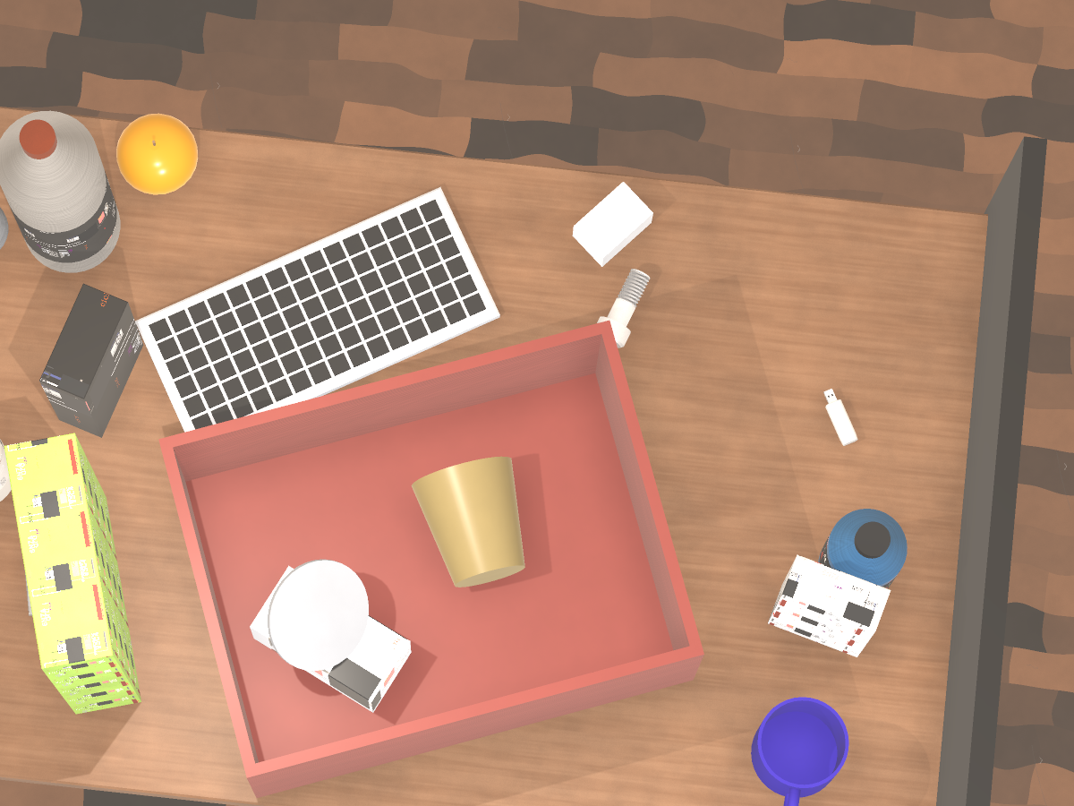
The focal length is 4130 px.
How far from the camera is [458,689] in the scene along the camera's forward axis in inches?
144.01

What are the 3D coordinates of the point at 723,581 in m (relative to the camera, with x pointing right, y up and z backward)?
(0.166, -0.159, -3.684)

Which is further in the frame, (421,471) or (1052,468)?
(1052,468)

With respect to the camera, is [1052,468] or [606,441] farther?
[1052,468]

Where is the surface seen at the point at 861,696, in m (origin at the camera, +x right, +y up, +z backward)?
(0.288, -0.260, -3.666)

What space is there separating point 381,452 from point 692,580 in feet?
0.985

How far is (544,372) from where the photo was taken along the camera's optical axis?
11.966 feet

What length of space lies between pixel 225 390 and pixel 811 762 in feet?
2.027

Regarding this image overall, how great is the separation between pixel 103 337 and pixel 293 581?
265mm

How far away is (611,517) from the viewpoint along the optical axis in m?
3.690

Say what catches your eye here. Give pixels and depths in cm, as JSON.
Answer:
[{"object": "box", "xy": [92, 360], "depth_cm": 353.0}]

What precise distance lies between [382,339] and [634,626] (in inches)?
13.44

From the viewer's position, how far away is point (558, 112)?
14.907ft

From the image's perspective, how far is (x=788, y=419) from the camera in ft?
12.184

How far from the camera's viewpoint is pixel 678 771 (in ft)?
11.976

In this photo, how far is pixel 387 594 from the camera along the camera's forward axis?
3673 millimetres

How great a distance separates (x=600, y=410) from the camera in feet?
12.168
